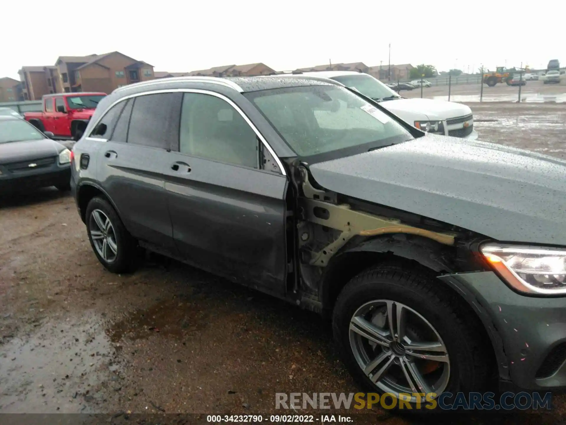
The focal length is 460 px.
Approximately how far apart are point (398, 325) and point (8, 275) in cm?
421

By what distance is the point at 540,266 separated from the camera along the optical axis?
6.57 ft

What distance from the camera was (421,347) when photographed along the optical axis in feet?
7.48

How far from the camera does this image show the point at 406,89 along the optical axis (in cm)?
4138

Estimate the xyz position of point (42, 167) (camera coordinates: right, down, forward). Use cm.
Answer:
(-409, -77, 781)

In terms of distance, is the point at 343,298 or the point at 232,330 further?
the point at 232,330

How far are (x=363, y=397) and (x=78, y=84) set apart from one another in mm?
32911

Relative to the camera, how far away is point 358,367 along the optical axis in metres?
2.59

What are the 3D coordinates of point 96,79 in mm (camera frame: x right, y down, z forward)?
(-12705, -9035, 31188)

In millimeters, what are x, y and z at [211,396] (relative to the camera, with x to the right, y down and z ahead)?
(-431, 1104, 2754)

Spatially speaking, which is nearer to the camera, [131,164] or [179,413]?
[179,413]

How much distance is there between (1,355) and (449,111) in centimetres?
709

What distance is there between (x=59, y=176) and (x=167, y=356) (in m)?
5.94

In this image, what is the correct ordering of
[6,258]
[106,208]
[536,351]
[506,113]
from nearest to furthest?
[536,351], [106,208], [6,258], [506,113]

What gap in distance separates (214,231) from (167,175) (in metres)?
0.65

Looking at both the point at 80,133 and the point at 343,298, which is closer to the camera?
the point at 343,298

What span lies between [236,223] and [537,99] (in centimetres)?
2556

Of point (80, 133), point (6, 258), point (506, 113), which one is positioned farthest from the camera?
point (506, 113)

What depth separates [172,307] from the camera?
3.88 m

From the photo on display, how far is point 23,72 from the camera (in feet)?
119

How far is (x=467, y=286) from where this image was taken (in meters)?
2.07

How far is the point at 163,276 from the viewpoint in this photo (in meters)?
4.50

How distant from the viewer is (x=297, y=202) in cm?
279
